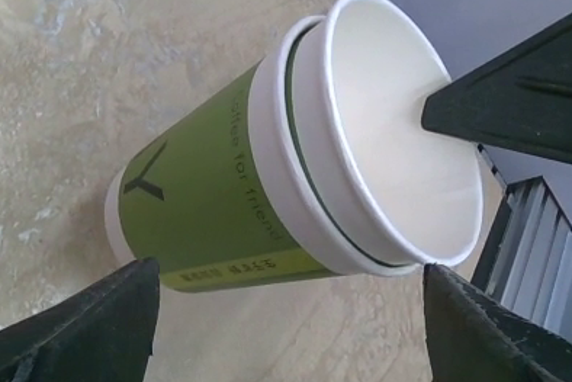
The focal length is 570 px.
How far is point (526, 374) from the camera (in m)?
0.079
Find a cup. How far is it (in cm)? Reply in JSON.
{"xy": [305, 172], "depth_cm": 15.1}
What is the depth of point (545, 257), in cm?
56.4
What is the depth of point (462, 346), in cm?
11.0
